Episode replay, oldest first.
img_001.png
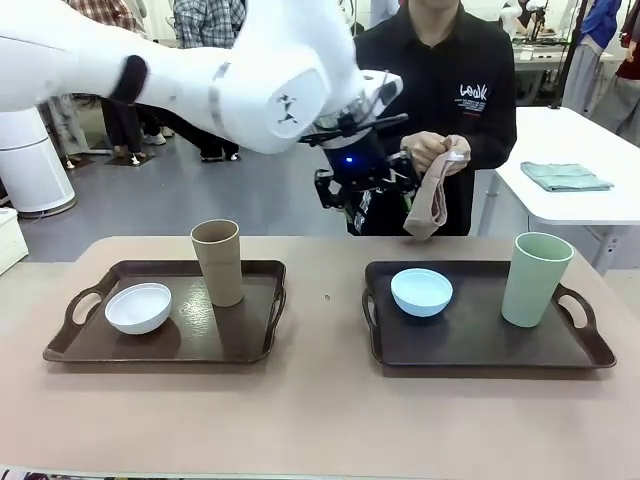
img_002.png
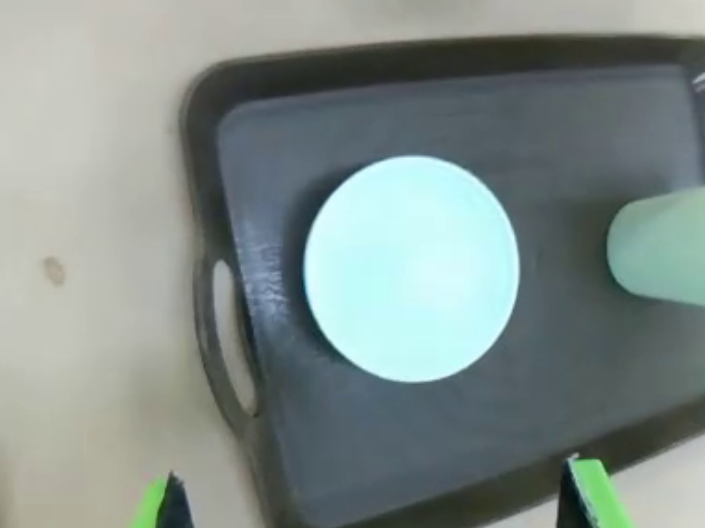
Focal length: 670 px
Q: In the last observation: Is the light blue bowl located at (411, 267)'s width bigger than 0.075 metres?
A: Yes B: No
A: A
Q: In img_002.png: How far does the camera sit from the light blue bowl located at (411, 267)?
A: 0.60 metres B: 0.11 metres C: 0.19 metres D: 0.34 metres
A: D
